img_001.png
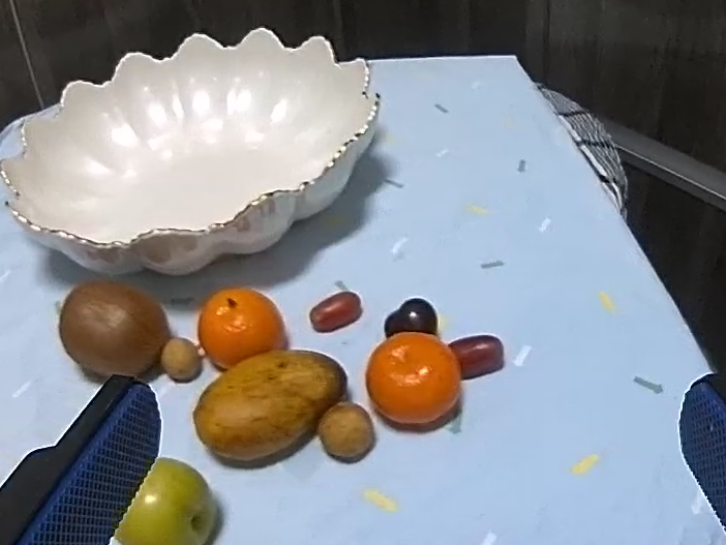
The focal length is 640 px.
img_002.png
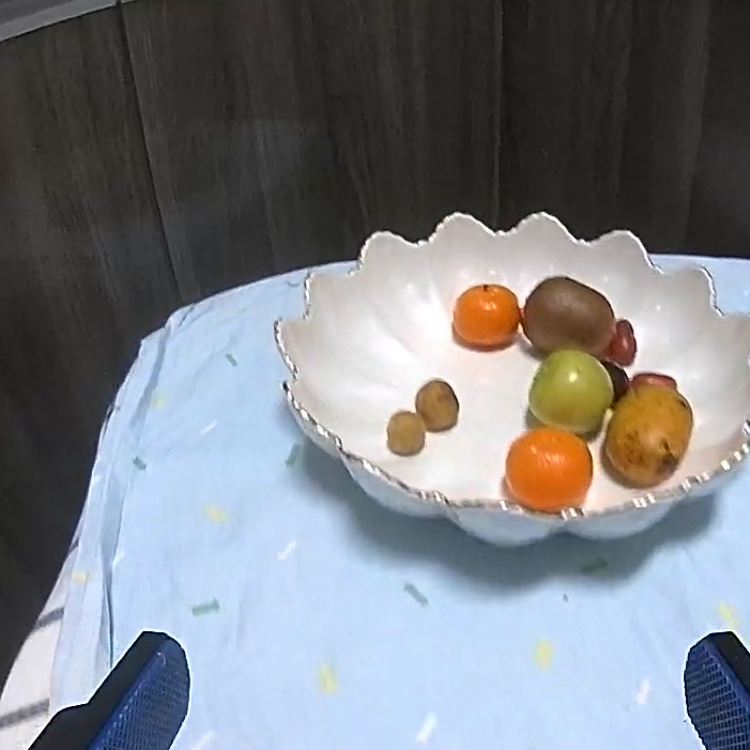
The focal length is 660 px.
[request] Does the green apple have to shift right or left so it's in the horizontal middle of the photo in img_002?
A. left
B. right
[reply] A.
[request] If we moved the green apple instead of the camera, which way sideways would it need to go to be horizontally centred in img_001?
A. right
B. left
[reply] A.
